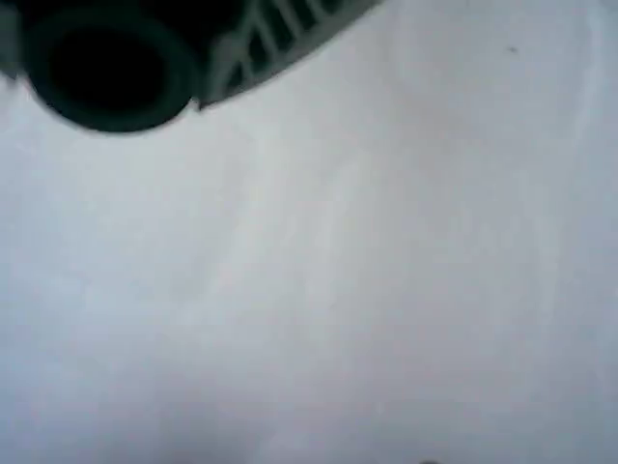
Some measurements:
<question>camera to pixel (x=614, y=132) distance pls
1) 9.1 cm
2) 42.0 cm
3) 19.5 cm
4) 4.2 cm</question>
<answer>3</answer>
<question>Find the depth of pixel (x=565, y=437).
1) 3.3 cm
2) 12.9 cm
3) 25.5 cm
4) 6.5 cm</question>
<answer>3</answer>
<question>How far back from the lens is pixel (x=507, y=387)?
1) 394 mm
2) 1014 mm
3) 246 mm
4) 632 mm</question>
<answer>3</answer>
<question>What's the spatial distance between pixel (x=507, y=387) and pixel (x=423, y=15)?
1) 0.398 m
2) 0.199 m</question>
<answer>2</answer>
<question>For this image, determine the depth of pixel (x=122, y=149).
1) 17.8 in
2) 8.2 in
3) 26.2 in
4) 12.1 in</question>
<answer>2</answer>
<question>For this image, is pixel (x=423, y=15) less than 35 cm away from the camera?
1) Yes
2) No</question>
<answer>1</answer>
